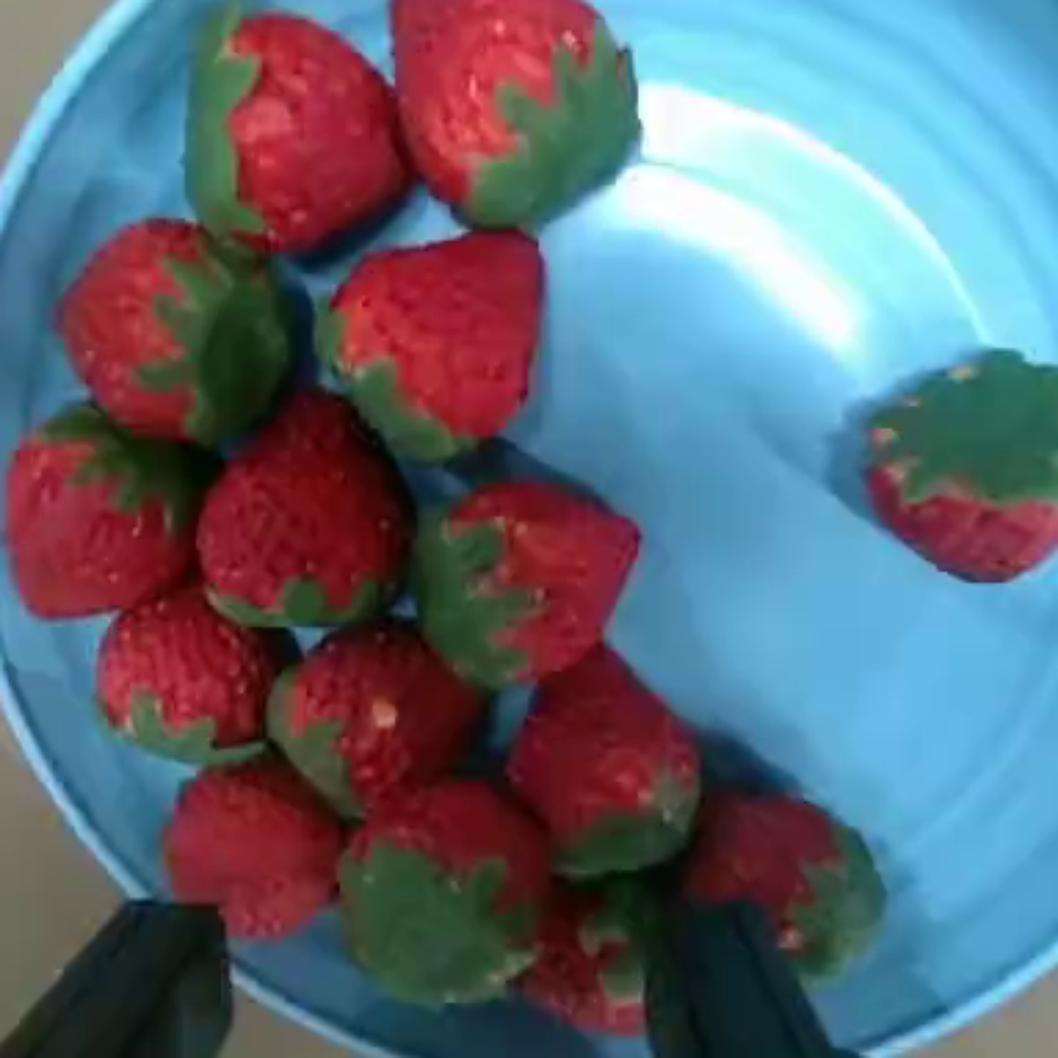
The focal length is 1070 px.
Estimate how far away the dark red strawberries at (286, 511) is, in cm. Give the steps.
True span ≈ 3.2 cm
Edge pixels: (231, 453), (379, 609)
Apparent span = sqrt((379 - 231)^2 + (609 - 453)^2) = 215 px
Distance = focal length * true span / apparent span = 1070 * 3.2 / 215 = 15.9 cm
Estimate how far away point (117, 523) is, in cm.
15.8
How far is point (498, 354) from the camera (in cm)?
14.7
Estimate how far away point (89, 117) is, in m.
0.15
